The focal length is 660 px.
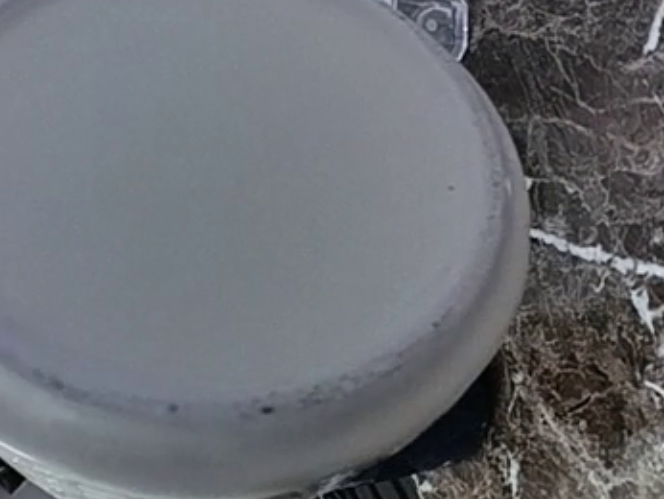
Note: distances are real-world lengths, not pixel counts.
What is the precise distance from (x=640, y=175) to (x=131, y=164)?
229mm

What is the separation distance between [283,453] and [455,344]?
2.7 cm

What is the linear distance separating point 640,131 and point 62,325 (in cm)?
24.8

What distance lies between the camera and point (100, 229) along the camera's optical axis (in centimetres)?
8.4

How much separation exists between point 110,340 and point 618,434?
0.817ft

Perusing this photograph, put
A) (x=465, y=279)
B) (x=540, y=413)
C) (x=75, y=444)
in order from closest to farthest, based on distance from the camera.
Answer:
(x=75, y=444), (x=465, y=279), (x=540, y=413)

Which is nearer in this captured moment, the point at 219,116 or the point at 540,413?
the point at 219,116

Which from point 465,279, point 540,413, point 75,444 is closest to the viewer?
point 75,444

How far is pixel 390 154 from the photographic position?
0.324 ft

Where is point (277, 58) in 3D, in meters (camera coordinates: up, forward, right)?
(0.031, 0.105, -0.009)

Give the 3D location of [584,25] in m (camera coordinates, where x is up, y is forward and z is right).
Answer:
(0.101, 0.279, 0.119)

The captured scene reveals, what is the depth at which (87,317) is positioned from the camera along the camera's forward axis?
0.251 feet

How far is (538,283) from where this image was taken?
1.039 feet

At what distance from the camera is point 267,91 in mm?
101

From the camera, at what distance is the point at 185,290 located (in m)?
0.082

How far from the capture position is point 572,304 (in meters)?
0.292

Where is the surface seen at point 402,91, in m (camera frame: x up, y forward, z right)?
(0.026, 0.106, 0.012)

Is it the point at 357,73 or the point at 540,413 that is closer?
the point at 357,73

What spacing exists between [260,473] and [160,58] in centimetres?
6.6

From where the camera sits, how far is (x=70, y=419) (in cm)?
6.9

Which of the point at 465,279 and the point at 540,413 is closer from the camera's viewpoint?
the point at 465,279

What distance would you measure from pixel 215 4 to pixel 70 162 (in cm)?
4.1

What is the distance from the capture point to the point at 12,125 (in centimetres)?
8.8
